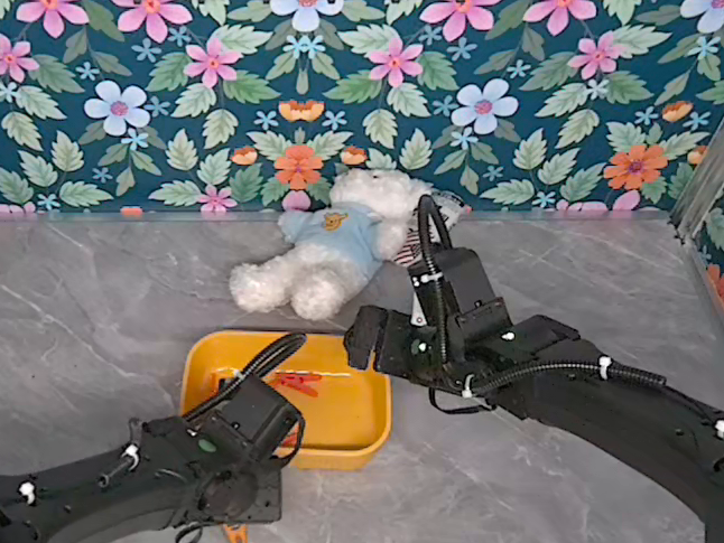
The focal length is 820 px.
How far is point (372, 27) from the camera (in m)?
1.027
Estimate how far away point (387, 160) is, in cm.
119.5
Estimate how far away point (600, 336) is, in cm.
108.9
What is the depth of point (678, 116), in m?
1.130
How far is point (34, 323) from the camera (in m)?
1.112
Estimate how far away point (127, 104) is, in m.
1.114
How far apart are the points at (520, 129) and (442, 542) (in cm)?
58.1
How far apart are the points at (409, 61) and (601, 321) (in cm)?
43.6
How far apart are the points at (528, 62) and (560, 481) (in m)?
0.533
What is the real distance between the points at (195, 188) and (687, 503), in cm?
83.2
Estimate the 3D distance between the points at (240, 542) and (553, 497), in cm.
36.7
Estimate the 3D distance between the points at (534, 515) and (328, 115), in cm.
57.6
